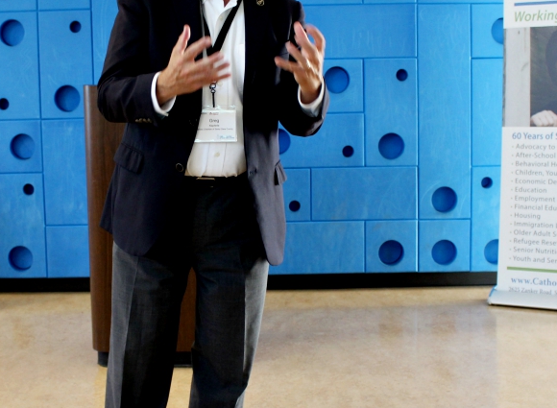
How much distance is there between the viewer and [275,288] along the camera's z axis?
471cm

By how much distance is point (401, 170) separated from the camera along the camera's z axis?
15.4 feet

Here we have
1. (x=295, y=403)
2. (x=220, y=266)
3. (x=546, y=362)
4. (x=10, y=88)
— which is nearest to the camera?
(x=220, y=266)

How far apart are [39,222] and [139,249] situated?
3114mm

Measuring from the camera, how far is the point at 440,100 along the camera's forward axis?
468cm

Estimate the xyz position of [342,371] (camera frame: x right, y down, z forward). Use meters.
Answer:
(0.27, 0.73, 3.18)

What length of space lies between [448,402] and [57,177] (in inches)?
113

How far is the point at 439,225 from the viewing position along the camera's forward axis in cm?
475

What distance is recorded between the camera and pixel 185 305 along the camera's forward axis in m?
3.17

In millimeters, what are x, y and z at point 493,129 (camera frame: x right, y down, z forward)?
(1360, -478, 4755)

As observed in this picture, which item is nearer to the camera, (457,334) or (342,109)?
(457,334)

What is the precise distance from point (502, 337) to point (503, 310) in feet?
1.76

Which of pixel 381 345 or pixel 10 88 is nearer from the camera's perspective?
pixel 381 345

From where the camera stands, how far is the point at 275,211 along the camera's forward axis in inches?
73.7

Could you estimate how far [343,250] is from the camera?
15.5 ft

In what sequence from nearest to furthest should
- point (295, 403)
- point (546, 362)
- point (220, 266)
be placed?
1. point (220, 266)
2. point (295, 403)
3. point (546, 362)

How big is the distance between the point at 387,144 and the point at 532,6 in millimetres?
1163

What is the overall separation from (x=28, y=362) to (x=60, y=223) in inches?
59.4

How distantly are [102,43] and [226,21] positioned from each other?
2.95 meters

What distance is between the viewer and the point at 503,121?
4264 millimetres

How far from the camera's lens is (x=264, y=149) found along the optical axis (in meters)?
1.83

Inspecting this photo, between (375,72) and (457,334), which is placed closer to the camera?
(457,334)

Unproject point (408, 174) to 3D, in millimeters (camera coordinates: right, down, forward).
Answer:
(821, -189, 4689)
